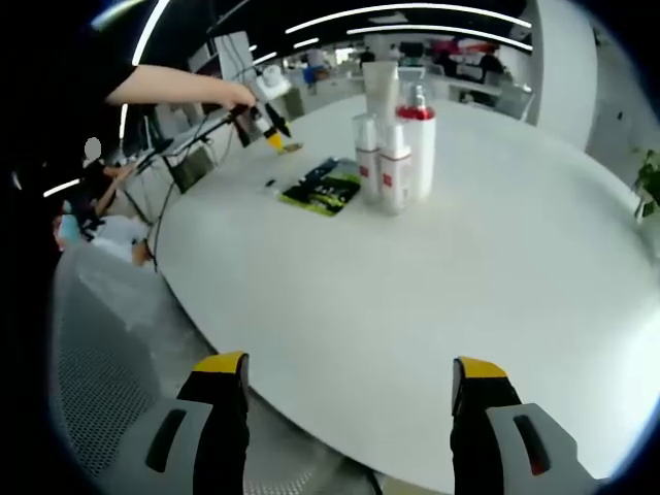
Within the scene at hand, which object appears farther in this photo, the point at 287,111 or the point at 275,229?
the point at 287,111

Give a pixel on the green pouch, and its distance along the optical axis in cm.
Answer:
(326,189), 32.5 cm

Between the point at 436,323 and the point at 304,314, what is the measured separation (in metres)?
0.122

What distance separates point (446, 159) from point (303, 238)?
305 millimetres

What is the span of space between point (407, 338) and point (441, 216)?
165 millimetres

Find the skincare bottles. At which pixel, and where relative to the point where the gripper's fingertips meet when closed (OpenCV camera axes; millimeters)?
(394,133), offset (41, -183, 67)

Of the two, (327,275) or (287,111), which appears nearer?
(327,275)

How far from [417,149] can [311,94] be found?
117.06 inches

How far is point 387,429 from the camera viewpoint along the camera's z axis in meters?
0.125

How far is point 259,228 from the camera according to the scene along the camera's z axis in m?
0.298

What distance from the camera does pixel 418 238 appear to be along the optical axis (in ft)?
0.784

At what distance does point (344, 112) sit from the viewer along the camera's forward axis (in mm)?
667

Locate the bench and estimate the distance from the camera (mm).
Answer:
(495, 258), 203 mm

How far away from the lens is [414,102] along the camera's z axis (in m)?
0.186

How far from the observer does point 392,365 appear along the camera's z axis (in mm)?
159

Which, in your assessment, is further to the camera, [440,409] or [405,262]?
[405,262]

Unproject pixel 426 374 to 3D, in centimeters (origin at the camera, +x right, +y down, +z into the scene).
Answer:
(6.7, 9.4, 14.8)

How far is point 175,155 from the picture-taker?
454 millimetres

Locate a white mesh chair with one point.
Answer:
(108, 351)

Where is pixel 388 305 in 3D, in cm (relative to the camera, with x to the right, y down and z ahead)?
(4.1, 4.4, 19.4)

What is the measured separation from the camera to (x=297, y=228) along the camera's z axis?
282 millimetres
